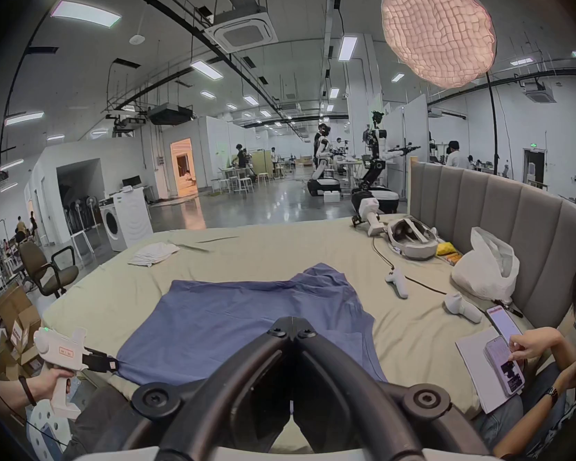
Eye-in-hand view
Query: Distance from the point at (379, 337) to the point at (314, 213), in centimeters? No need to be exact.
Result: 279 cm
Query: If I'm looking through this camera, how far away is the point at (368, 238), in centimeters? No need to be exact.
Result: 90 cm
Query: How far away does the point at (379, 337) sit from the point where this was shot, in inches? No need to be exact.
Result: 15 in
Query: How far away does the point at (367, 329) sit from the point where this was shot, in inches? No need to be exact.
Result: 16 in
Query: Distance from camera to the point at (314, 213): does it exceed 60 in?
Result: yes
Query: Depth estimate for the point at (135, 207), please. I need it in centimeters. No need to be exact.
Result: 231 cm
